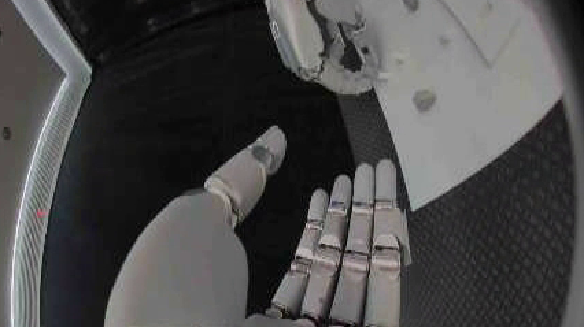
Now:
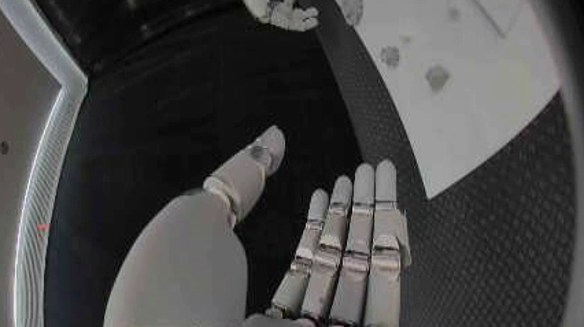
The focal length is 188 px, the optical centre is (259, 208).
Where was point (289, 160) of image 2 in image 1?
[290, 161]
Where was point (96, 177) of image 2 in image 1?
[97, 167]
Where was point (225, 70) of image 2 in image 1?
[228, 70]
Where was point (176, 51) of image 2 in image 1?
[180, 47]
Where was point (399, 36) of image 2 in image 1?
[392, 57]
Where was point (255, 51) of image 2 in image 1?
[258, 53]
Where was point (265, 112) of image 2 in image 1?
[265, 113]
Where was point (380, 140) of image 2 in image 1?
[371, 151]
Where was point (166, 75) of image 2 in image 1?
[170, 71]
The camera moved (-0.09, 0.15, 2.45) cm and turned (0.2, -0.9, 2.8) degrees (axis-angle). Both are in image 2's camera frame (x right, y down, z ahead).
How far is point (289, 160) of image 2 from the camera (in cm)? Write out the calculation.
Same point in image 1: (290, 161)
Lens distortion: too large to triangulate
Depth ~ 65.8 cm
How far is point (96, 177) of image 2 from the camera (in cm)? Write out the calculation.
Same point in image 1: (97, 167)
Lens distortion: too large to triangulate
Depth ~ 79.9 cm
